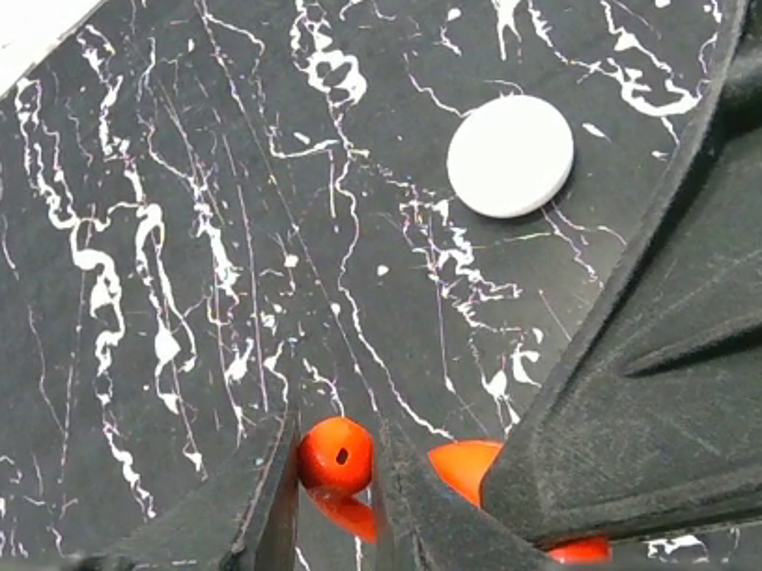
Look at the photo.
gripper opening for the white round disc at (510, 161) (mm): 48
